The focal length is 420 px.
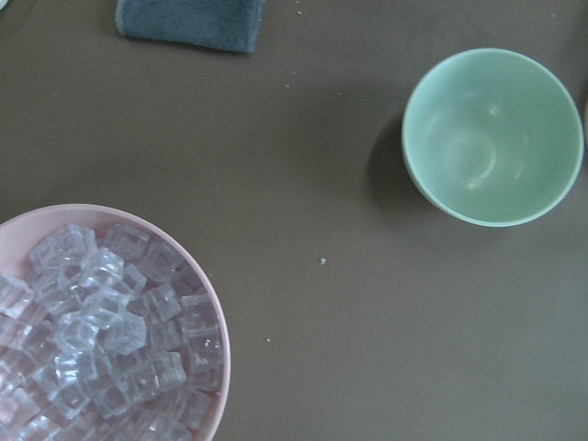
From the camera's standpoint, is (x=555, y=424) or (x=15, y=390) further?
(x=555, y=424)

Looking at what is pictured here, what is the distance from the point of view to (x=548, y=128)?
1.100 ft

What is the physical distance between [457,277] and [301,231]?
0.459 feet

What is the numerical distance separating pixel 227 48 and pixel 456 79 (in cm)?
19.6

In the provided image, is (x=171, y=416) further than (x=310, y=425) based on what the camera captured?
No

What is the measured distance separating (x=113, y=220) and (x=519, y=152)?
32.6 cm

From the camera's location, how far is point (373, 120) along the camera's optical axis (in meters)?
0.38

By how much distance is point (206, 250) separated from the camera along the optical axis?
371 millimetres

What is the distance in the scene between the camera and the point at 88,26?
38.7 cm

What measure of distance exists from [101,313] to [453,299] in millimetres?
282

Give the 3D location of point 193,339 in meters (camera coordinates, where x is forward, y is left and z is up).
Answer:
(0.296, 0.071, -0.084)

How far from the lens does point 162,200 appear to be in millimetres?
376

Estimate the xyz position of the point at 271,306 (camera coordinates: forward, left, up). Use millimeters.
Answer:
(367, 20, -75)

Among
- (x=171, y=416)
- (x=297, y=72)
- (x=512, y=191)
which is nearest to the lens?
(x=171, y=416)

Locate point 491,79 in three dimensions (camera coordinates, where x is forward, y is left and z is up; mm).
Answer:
(340, -157, 112)

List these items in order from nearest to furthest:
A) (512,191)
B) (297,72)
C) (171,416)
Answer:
1. (171,416)
2. (512,191)
3. (297,72)

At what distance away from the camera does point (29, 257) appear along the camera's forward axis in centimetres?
31.7

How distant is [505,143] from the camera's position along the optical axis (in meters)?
0.36

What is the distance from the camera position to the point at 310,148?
37.6cm

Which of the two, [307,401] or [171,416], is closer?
[171,416]

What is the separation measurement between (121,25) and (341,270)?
289 mm

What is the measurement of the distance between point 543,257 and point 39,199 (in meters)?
0.45

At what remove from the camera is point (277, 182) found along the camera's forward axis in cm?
37.5
